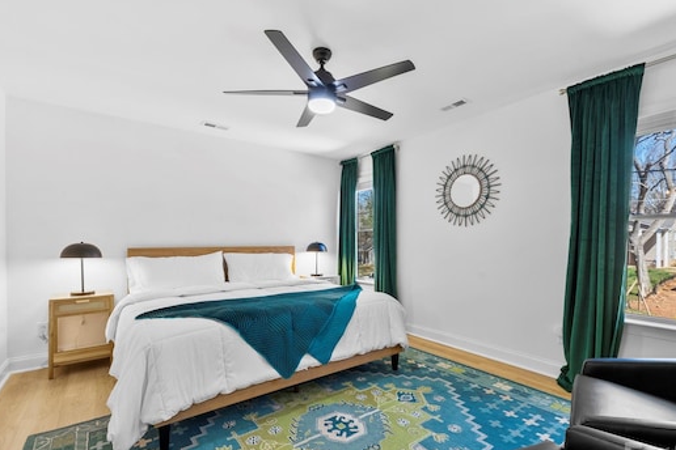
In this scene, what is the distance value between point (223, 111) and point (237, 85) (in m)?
0.71

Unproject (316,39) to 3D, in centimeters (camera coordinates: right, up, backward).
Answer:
(-15, 125, -235)

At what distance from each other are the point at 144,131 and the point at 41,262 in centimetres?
174

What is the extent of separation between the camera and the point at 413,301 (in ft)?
14.5

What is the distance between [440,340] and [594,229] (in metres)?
2.05

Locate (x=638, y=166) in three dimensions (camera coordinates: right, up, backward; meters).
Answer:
(2.41, 0.46, -2.73)

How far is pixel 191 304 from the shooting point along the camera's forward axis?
2614 mm

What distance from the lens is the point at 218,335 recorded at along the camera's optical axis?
2.16 m

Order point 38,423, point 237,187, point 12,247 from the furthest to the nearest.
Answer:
1. point 237,187
2. point 12,247
3. point 38,423

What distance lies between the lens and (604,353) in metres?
2.56

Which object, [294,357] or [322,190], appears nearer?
[294,357]

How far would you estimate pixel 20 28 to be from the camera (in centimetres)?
229

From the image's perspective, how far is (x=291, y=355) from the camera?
241 cm

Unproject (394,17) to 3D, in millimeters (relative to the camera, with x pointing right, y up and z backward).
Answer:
(353, 1276, -2151)

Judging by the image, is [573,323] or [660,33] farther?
[573,323]

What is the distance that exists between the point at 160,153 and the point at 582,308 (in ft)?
15.1

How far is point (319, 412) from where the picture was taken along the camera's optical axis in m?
2.36

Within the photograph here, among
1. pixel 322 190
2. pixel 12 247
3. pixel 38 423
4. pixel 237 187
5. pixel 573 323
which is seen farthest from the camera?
pixel 322 190

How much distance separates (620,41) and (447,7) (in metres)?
1.34

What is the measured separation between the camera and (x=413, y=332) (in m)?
4.39

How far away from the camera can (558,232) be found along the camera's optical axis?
3056 millimetres

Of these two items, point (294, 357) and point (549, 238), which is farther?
point (549, 238)

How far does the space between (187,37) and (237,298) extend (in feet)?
6.58
